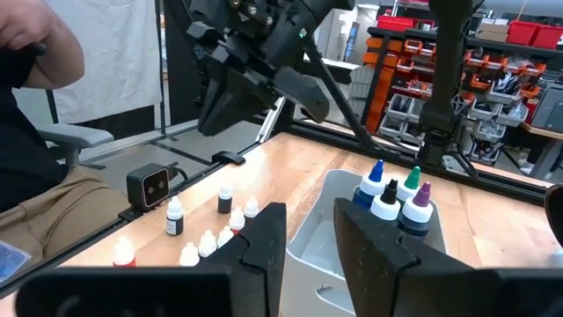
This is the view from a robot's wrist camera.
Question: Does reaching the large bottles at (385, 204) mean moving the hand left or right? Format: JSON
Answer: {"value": "right"}

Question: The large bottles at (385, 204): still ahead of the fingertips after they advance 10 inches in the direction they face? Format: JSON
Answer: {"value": false}

